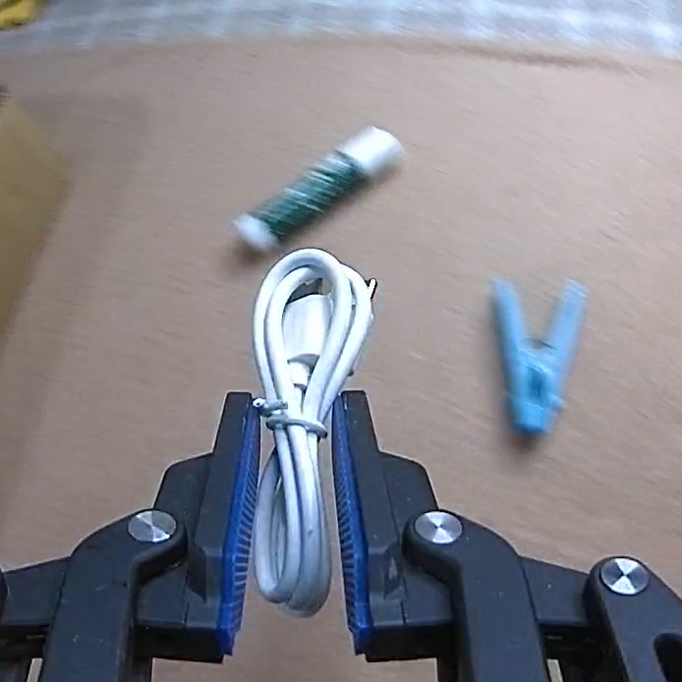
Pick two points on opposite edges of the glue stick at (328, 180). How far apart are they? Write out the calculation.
Physical span ≈ 7.5 cm
Edge pixels: (243, 241), (393, 136)
Span in the image = √((393 − 243)² + (241 − 136)²) = 183 px
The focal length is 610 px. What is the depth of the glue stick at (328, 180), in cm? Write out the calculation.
Depth = focal length × physical span ÷ span in the image = 610 × 7.5 ÷ 183 = 25.0 cm
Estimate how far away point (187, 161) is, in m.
0.288
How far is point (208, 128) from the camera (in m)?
0.294
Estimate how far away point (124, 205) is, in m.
0.286
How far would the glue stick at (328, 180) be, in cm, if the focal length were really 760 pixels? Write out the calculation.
Depth = focal length × physical span ÷ span in the image = 760 × 7.5 ÷ 183 = 31.1 cm
